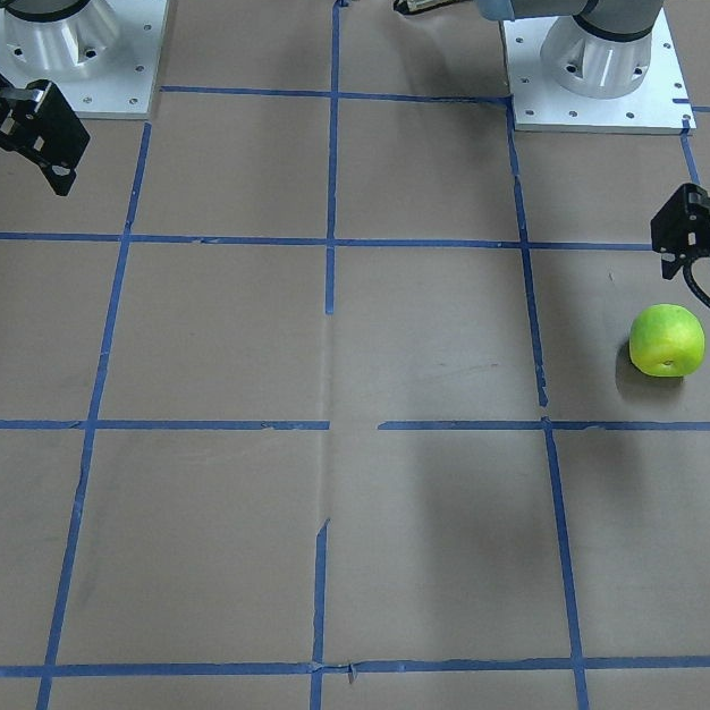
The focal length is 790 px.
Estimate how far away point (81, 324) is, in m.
0.90
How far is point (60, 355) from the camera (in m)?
0.88
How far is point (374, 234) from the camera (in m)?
0.98
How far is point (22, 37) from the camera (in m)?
1.03
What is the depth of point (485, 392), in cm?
87.9
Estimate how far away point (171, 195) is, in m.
0.99
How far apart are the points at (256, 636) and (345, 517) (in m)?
0.14
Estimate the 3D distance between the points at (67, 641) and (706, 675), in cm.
59.8
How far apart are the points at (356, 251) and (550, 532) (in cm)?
39.2
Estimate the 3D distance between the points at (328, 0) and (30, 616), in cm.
89.2
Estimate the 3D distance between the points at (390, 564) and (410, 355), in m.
0.23
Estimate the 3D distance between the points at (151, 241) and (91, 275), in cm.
8.0
